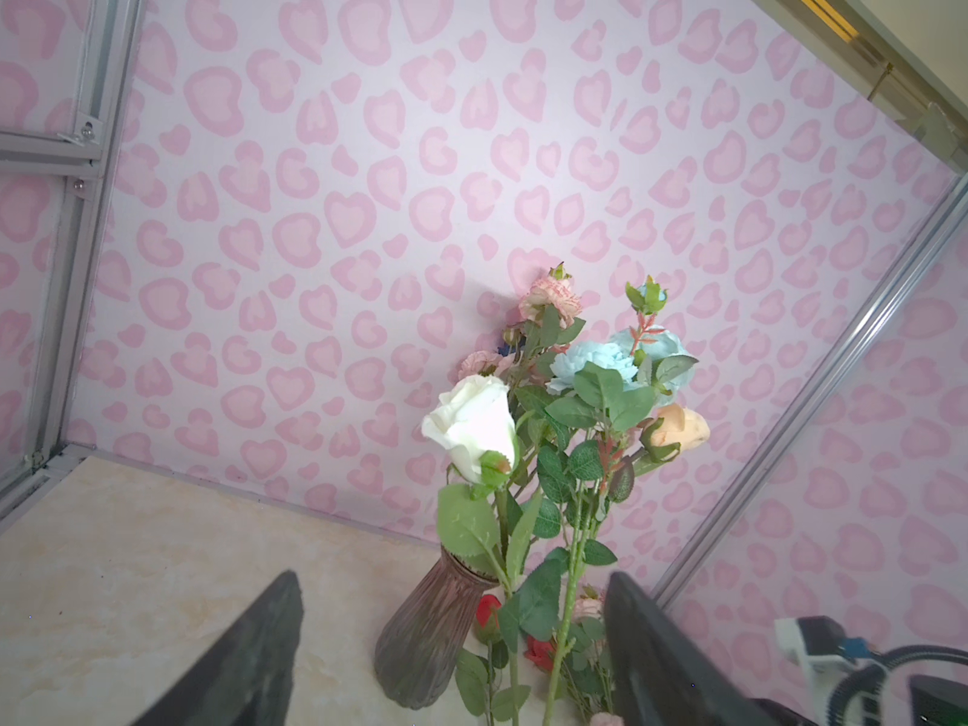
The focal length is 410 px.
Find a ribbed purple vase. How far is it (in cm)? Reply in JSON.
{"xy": [418, 646], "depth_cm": 48.4}
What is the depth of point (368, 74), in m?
0.53
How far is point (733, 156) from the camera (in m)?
0.64
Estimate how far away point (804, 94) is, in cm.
62.2
